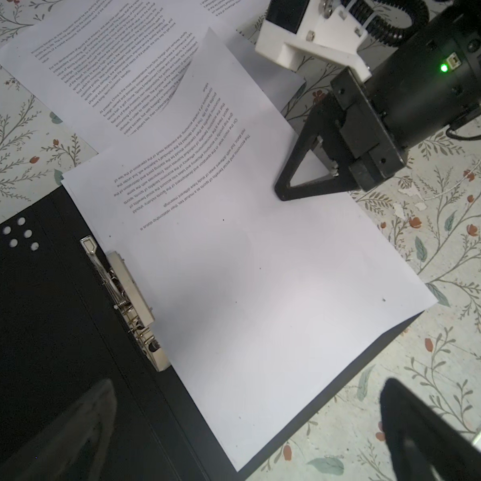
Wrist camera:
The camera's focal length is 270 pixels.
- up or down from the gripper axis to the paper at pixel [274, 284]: down
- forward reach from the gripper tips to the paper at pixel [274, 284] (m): 0.148
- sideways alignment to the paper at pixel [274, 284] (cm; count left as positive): -2.9
